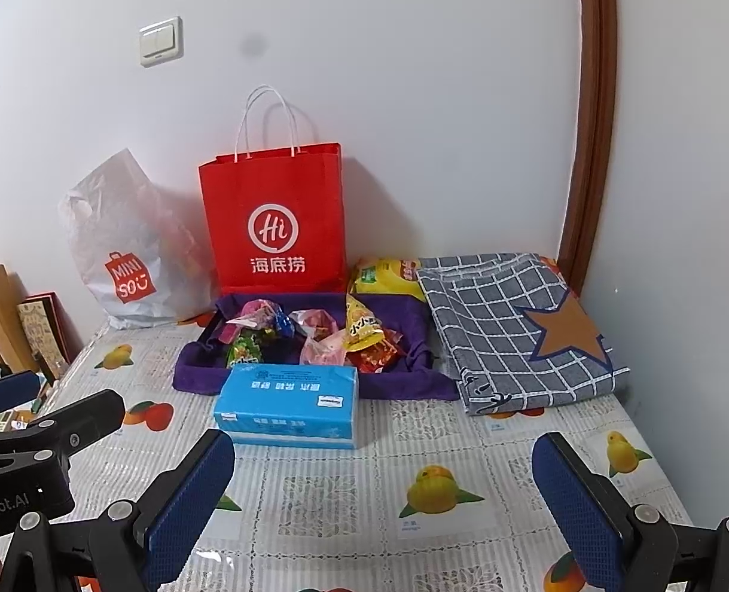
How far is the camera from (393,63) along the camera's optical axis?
545 mm

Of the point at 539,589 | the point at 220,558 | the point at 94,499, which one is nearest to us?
the point at 539,589

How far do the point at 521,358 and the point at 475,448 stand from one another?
166 mm

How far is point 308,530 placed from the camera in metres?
0.293

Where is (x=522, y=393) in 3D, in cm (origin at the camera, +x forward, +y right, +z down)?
(41.2, 19.4, 11.8)

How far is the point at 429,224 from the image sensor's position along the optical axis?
0.702 metres

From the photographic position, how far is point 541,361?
1.573 ft

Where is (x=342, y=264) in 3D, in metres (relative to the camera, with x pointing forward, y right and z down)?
(0.613, -0.036, -0.053)

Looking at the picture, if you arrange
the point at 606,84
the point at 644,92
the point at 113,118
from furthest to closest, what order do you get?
the point at 113,118 > the point at 606,84 > the point at 644,92

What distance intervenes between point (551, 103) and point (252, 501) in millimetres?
789

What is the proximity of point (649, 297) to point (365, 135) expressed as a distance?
22.20 inches

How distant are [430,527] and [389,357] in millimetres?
241

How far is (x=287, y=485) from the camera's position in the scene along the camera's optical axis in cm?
34.5

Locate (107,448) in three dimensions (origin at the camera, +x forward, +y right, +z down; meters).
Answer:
(0.368, -0.343, 0.189)

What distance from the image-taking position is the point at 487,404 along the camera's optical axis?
0.405 meters

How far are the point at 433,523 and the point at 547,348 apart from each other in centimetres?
32.4

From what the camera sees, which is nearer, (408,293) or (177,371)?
(177,371)

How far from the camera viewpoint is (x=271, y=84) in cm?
55.6

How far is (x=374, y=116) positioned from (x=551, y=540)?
2.178ft

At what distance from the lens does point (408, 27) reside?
0.509 m

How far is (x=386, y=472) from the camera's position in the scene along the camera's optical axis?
359 mm

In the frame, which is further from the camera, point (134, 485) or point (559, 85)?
point (559, 85)

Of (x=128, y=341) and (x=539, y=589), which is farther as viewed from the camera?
(x=128, y=341)
